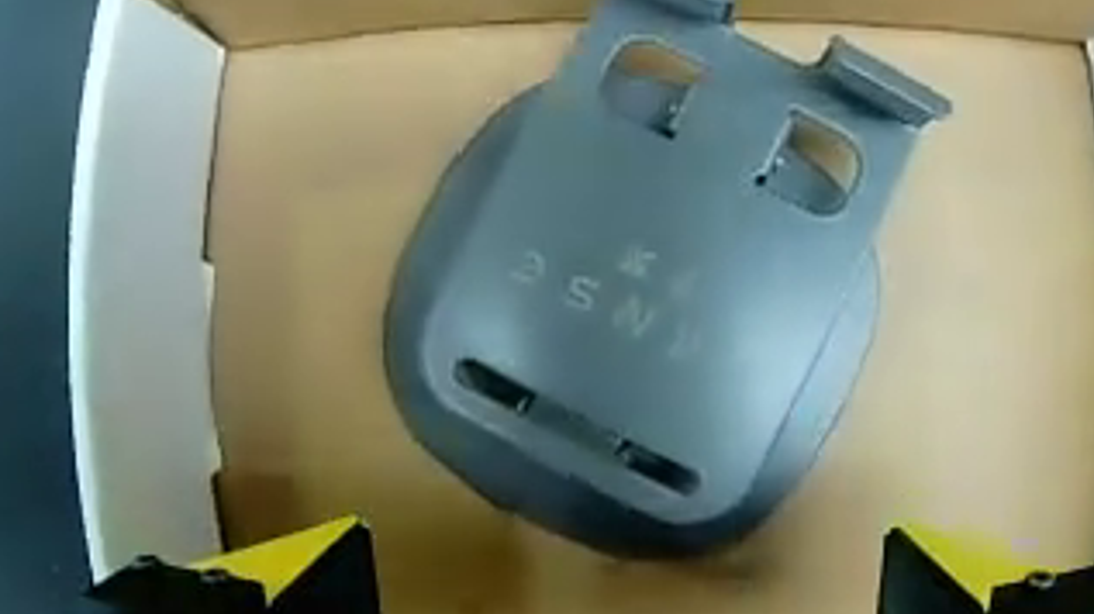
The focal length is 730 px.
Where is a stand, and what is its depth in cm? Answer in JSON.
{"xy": [626, 308], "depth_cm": 10.7}
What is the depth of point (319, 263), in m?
0.128
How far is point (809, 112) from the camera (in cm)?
10.9
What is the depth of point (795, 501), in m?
0.126
